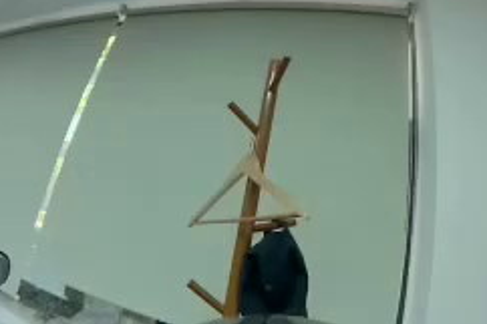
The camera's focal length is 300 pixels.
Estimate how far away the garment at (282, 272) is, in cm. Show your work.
Physical span ≈ 12.6 cm
Edges: (242, 272), (306, 272)
Apparent span = 306 − 242 = 64 px
Depth = focal length × physical span ÷ apparent span = 300 × 12.6 ÷ 64 = 59.1 cm
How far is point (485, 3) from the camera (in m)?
1.15
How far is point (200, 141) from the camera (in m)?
1.42
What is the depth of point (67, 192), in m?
1.48
